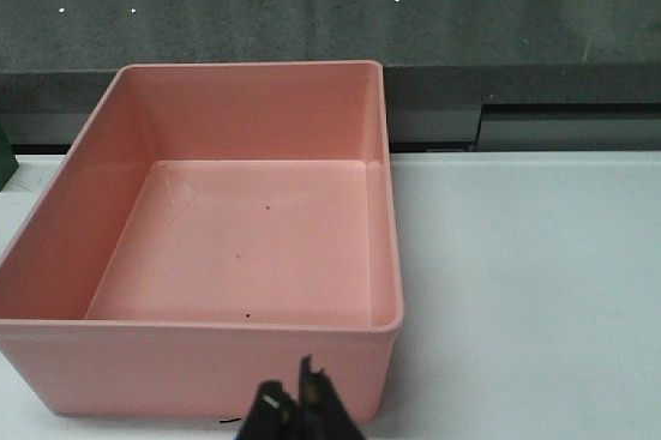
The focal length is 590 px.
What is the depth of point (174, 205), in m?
0.54
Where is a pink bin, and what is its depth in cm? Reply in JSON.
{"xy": [208, 241], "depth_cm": 50.5}
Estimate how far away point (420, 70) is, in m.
0.53
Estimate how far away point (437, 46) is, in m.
0.56
